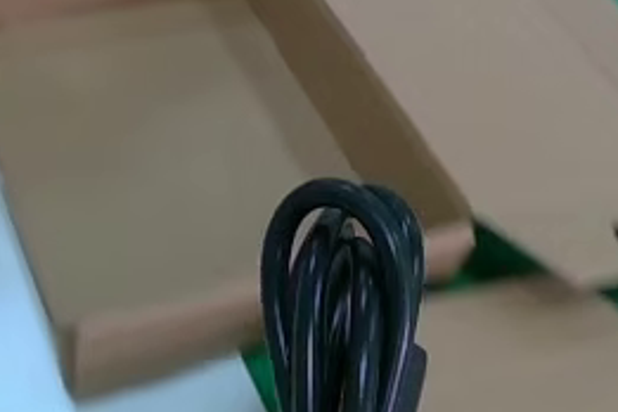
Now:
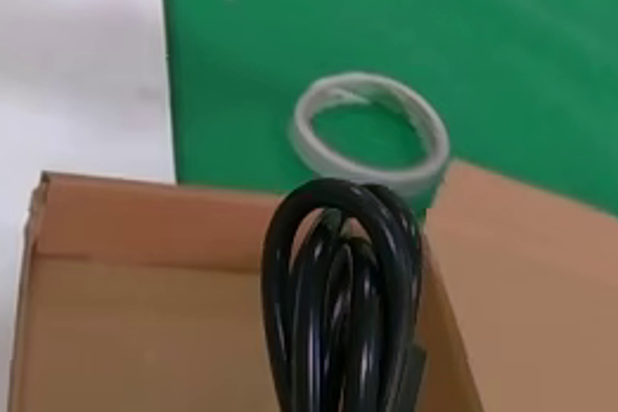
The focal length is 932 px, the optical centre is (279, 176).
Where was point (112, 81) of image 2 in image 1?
out of view
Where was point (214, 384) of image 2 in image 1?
[134, 84]
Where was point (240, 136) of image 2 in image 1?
out of view
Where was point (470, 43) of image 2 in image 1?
out of view
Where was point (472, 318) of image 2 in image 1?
out of view
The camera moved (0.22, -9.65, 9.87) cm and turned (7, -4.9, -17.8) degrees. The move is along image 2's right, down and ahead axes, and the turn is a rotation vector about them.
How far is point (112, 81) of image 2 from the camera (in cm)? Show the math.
In image 1: out of view, so can't triangulate
Depth ≈ 53.6 cm
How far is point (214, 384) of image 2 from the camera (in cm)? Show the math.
In image 1: (134, 84)
Lens distortion: small
With the camera's turn undone = (134, 84) rotated by (-7, 4.9, 17.8) degrees = (231, 170)
Disparity in y = 170 − 384 = -214 px
Pixels from centre = 170 − 176 = -6 px
Depth = (focal length × move down − pixels from centre × move ahead) ÷ disparity = (932 × (-9.65) − (-6) × 9.87) ÷ (-214) = (-8993.8 − (-59.22)) ÷ (-214) = -8934.58 ÷ (-214) = 41.8 cm
